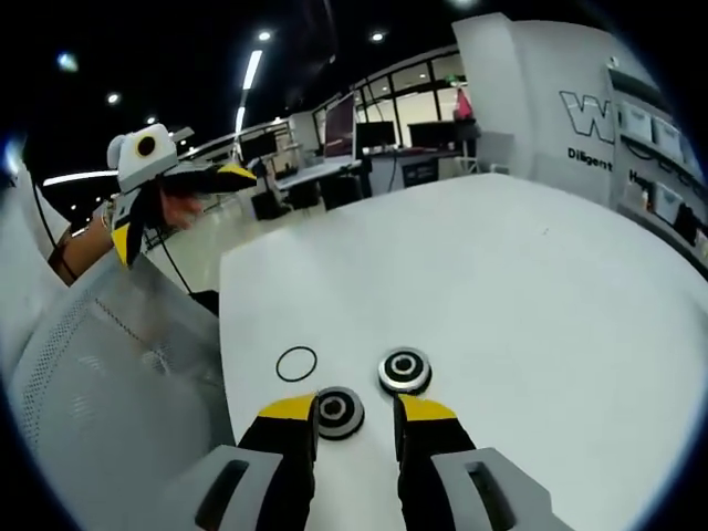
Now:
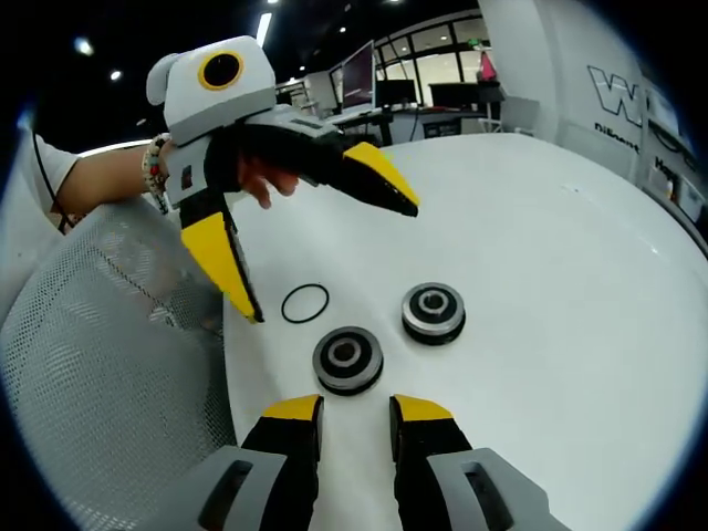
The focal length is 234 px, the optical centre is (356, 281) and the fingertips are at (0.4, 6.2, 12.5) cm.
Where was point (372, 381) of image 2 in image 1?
[357, 428]
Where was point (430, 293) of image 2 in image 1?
[401, 357]
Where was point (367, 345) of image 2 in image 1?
[351, 401]
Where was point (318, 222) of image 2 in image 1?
[303, 284]
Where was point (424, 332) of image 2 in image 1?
[396, 389]
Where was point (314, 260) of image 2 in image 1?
[301, 320]
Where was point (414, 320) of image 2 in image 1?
[388, 380]
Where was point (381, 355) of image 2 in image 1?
[362, 408]
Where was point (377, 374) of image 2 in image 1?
[360, 423]
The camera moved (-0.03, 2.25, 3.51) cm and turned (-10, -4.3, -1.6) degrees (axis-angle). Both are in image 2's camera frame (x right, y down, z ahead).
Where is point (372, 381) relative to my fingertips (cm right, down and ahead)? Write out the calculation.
Same point in image 1: (357, 428)
Lens distortion: too large to triangulate
Estimated depth ≈ 12.8 cm
Right of the camera ≈ 0.9 cm
Down from the camera ≈ 5.8 cm
Offset = (right, down, depth) − fingertips = (0.9, 5.8, 12.8) − (0.4, 6.2, 12.5) = (0.5, -0.4, 0.3) cm
Between the fingers? yes
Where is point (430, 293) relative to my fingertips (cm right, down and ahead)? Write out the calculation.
Same point in image 1: (401, 357)
Lens distortion: too large to triangulate
Estimated depth ≈ 15.1 cm
Right of the camera = (x − centre x) × depth / focal length = (430 − 356) × 15.1 / 234 = 4.8 cm
Down from the camera = (y − centre y) × depth / focal length = (293 − 281) × 15.1 / 234 = 0.8 cm
Offset = (right, down, depth) − fingertips = (4.8, 0.8, 15.1) − (0.4, 6.2, 12.5) = (4.4, -5.4, 2.6) cm
Between the fingers? no
